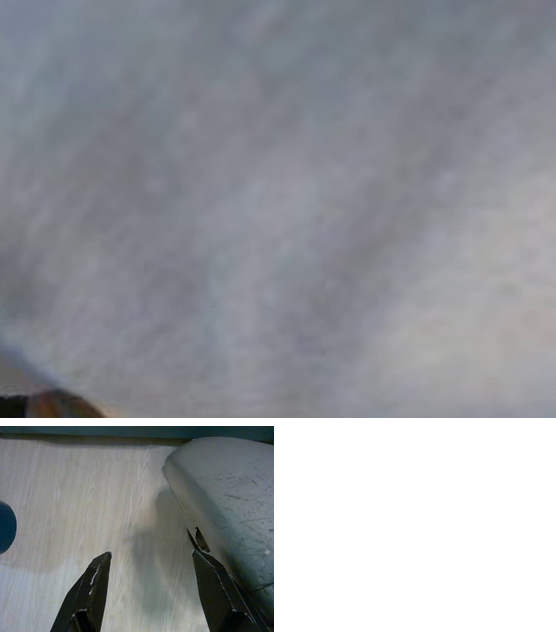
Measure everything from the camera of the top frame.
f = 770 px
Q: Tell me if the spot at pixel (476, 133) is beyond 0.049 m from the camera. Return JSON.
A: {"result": true}
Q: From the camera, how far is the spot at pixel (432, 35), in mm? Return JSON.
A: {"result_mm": 77}
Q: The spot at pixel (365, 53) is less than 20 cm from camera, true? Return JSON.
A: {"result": true}
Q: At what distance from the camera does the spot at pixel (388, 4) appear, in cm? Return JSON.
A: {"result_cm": 7.6}
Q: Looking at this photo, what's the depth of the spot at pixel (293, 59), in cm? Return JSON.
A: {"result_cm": 7.7}
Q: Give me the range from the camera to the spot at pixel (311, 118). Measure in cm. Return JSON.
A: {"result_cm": 7.8}
